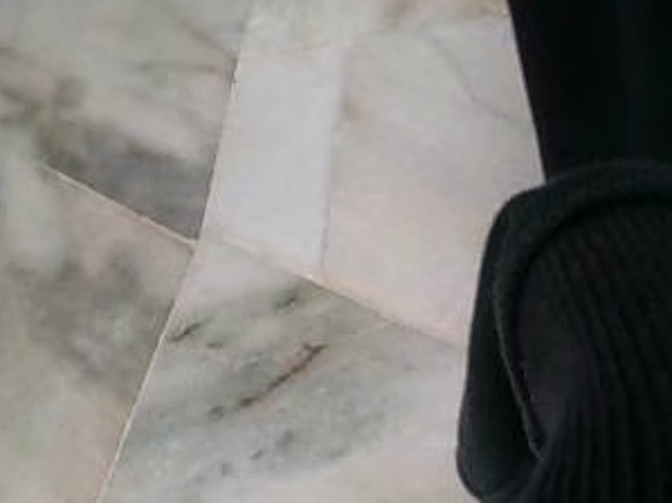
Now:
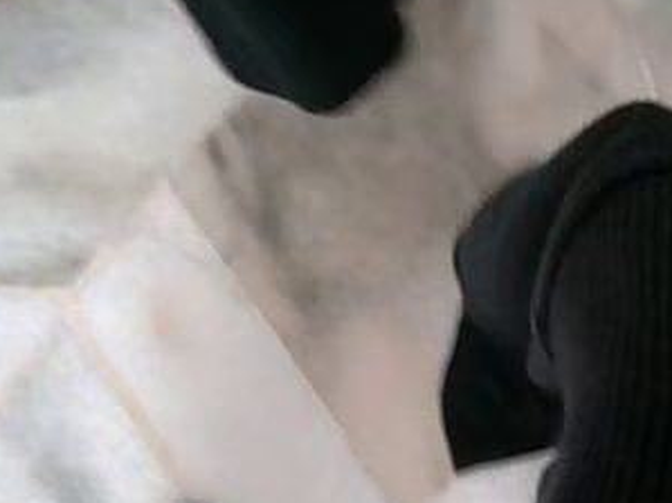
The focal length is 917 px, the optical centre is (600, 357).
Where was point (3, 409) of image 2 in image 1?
out of view
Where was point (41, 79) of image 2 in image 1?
[350, 440]
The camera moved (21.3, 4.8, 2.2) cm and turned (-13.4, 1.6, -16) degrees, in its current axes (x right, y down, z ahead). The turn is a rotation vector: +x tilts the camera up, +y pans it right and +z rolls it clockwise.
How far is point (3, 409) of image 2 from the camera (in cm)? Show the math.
Same point in image 1: out of view, so can't triangulate
Depth by eye ≈ 66.4 cm
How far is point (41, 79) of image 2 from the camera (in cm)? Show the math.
Same point in image 1: (350, 440)
Lens distortion: small
With the camera's turn undone = (350, 440) rotated by (13.4, -1.6, 16) degrees = (335, 149)
Shift in x = 335 - 41 = 294 px
Pixels from centre = 335 - 600 = -265 px
Depth = (focal length · move right - pixels from centre · move ahead) / shift = (917 · 21.3 - (-265) · 2.2) / 294 = (19532.1 - (-583)) / 294 = 20115.1 / 294 = 68.4 cm
